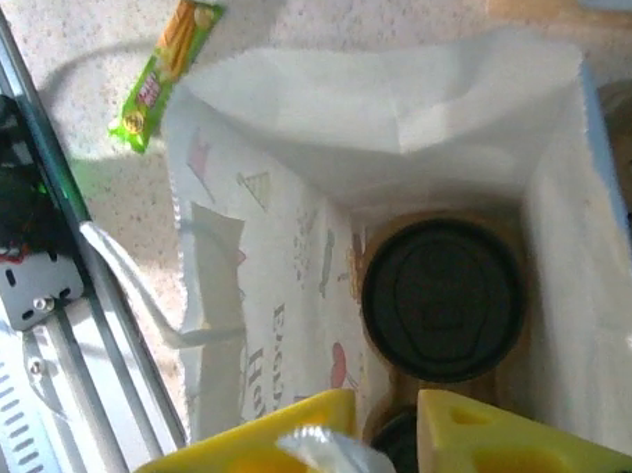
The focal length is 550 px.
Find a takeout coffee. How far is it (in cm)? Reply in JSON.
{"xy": [441, 298], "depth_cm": 28.4}
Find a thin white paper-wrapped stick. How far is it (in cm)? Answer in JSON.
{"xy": [350, 470], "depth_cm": 6.8}
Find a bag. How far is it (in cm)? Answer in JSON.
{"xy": [391, 111], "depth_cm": 16.9}
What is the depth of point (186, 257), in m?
0.145
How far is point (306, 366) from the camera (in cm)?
26.6
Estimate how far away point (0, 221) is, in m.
0.392
